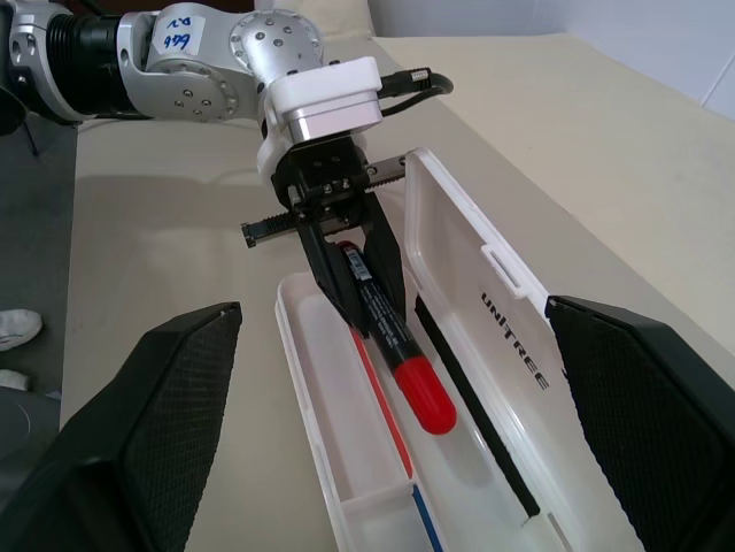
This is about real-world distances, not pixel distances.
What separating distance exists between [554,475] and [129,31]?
1.042 feet

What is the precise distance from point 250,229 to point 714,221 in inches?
16.76

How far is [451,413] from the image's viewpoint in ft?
0.65

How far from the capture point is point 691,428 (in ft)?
0.20

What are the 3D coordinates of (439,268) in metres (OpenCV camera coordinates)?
(0.048, -0.004, 0.277)

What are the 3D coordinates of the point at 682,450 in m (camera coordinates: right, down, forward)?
(0.046, 0.025, 0.063)

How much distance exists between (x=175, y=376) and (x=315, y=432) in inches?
6.33

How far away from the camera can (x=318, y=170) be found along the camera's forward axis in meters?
0.23

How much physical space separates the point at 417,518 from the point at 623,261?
0.27 meters

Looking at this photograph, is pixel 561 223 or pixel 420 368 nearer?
pixel 420 368

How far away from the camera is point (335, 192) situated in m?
0.23

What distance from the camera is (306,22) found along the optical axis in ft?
0.84

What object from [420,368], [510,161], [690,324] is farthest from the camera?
[510,161]

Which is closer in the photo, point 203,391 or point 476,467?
point 203,391

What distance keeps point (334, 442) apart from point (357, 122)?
16.1 centimetres

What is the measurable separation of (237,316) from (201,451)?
3.2cm

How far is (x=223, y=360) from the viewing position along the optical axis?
91 millimetres

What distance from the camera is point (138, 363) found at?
0.226 ft

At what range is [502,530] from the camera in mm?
212

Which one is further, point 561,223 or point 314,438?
point 561,223

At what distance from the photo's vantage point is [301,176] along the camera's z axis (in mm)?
226

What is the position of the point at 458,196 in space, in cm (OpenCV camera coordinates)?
(5.1, -4.1, 23.5)

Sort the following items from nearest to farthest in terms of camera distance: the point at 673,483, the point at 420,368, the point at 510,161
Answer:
the point at 673,483
the point at 420,368
the point at 510,161
